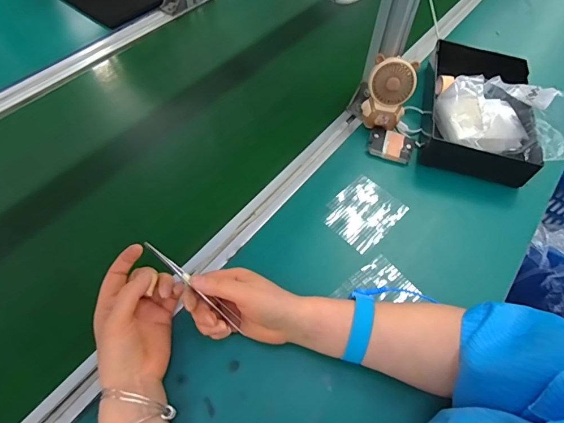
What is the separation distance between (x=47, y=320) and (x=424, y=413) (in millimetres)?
760

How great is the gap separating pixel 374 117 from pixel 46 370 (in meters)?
0.797

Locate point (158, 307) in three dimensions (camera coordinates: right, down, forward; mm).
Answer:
(-133, 103, 412)

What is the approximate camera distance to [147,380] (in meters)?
0.355

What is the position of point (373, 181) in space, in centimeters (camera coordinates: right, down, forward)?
(13.4, -4.3, 54.4)

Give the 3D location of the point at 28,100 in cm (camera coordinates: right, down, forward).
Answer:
(-41.8, -18.4, 64.0)

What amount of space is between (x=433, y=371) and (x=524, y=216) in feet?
1.031

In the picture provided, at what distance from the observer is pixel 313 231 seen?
50.3cm

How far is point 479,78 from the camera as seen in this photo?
0.547 meters

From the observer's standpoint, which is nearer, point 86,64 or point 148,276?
point 148,276

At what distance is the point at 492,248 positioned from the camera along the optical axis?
1.674 ft

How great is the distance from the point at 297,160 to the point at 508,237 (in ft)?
1.064

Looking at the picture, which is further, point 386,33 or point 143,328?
point 386,33

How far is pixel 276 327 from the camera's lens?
1.261 ft

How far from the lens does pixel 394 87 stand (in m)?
0.545

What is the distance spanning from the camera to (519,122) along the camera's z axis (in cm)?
57.0

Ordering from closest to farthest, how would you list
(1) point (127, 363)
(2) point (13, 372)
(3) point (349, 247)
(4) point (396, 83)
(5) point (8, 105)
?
(1) point (127, 363), (3) point (349, 247), (4) point (396, 83), (5) point (8, 105), (2) point (13, 372)

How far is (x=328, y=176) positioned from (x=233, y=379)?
0.989ft

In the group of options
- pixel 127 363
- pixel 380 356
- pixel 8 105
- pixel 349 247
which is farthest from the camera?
pixel 8 105

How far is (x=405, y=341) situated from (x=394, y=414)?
0.081 meters

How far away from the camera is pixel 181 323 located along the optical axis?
420 millimetres

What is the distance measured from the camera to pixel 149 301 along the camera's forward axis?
409 millimetres

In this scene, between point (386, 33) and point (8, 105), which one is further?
point (8, 105)
